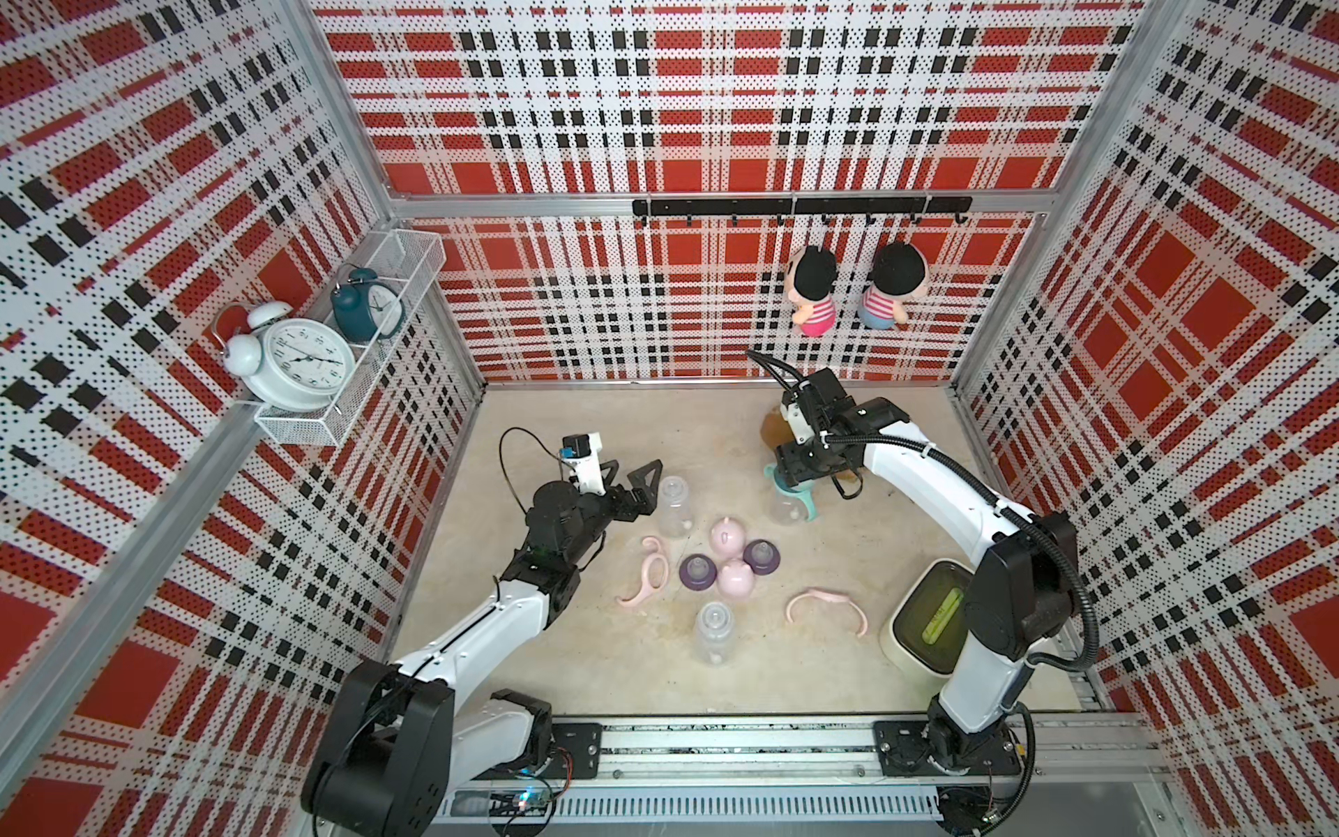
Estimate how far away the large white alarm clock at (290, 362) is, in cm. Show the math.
Actual size ≈ 12.2 cm
Edge pixels: (268, 406), (312, 318)
Size in the image = √((312 - 268)² + (406 - 318)²) = 98 px
Focal length ≈ 510 px
Depth = focal length · actual size / size in the image = 510 · 12.2 / 98 = 63.5 cm
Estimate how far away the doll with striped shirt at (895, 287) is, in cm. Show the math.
Actual size ≈ 16.1 cm
Edge pixels: (881, 329), (909, 245)
Size in the image = √((909 - 881)² + (329 - 245)²) = 89 px
Depth = focal length · actual size / size in the image = 510 · 16.1 / 89 = 92.3 cm
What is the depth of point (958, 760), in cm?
67.7
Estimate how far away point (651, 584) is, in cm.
88.4
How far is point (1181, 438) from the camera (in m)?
0.707
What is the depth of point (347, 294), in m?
0.708
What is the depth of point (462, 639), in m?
0.500
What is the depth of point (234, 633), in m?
0.625
